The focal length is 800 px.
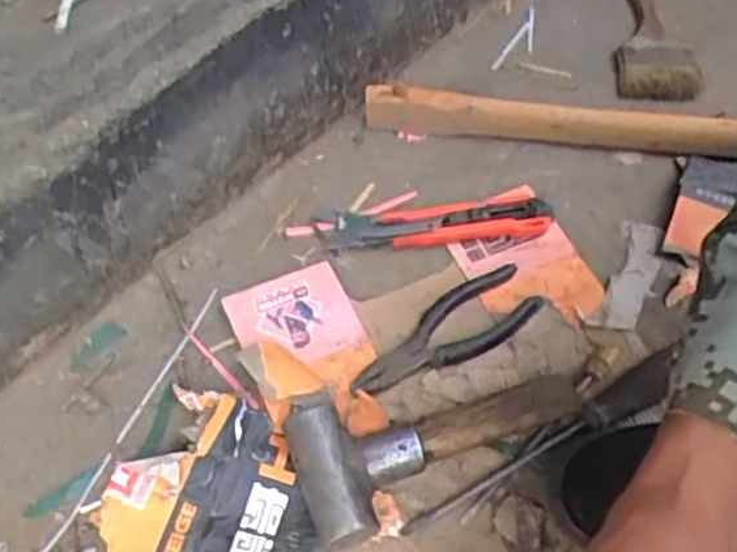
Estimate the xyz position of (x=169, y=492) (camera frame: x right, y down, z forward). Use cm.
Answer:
(-13.4, 14.6, 52.8)

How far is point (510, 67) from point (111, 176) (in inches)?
16.22

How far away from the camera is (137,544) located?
0.514 metres

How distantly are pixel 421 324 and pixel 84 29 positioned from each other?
1.062ft

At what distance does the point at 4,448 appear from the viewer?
0.561 metres

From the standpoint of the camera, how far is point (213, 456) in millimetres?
530

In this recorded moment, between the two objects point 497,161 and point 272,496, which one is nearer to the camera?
point 272,496

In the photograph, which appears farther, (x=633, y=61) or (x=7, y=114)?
(x=633, y=61)

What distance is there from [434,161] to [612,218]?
156mm

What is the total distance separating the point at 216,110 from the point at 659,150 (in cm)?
38.1

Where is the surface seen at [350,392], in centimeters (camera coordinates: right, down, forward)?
(-1.3, 8.5, 58.2)

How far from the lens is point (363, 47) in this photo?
27.35 inches

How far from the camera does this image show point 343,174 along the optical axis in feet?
2.364

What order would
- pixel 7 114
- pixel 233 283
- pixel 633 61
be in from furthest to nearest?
pixel 633 61, pixel 233 283, pixel 7 114

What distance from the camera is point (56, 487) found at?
55.1 centimetres

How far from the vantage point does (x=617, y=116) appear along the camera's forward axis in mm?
701

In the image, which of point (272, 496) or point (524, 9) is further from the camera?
point (524, 9)

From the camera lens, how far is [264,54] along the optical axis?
60.4 centimetres

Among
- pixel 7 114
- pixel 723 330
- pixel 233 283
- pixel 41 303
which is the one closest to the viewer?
pixel 723 330

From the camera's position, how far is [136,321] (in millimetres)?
617

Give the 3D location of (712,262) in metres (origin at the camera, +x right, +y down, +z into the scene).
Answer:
(0.161, -0.006, 0.389)

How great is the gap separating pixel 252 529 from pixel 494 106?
40.4 centimetres

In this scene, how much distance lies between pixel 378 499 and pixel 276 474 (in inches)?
2.82
